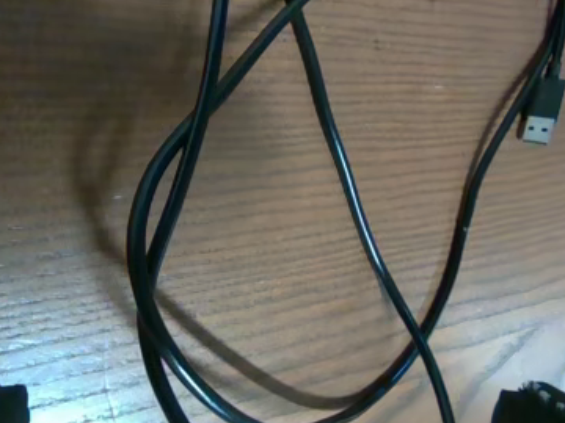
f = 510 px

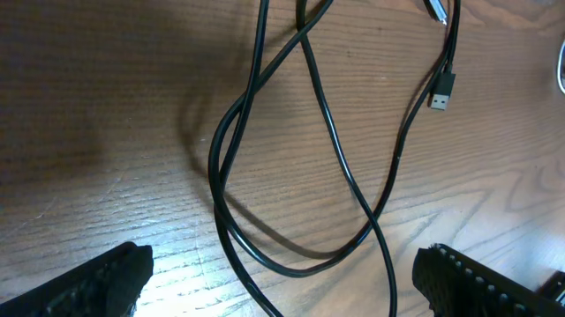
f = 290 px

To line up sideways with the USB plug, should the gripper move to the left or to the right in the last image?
right
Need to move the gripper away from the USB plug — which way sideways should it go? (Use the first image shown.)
left
